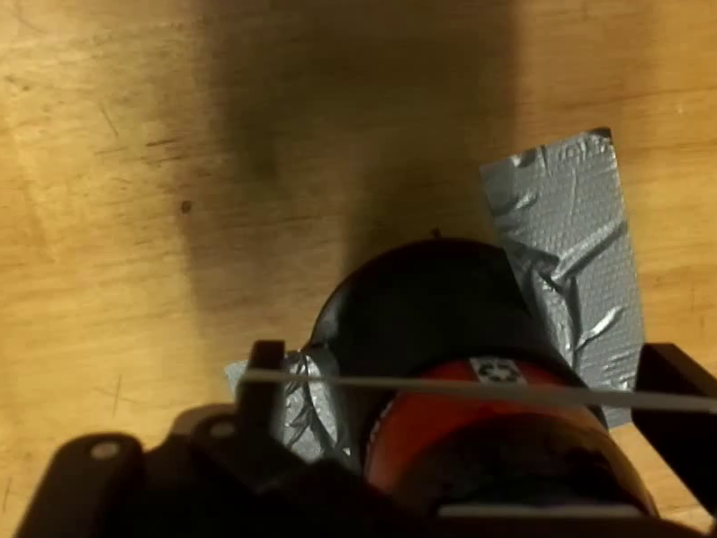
What's the depth of point (41, 190) in this frame? A rough figure will do. Reply in plain English.
The camera is separated from point (41, 190) by 235 mm.
Say whether point (301, 269) is located less than 450 mm from the camera that shot this. Return a boolean.
true
Along the viewing direction, how far away is point (527, 191)? A rough figure will do. Reply in plain English.
The estimated depth of point (527, 191) from the camera is 248 mm.
Depth of point (618, 410) from the viewer? A rough figure will do. Reply in plain English.
Seen from the camera, point (618, 410) lies at a depth of 281 mm.
Identify the one closer to the camera: point (510, 18) or point (423, 426). Reply in plain English.
When point (510, 18) and point (423, 426) are compared by distance to the camera, the closer is point (423, 426).
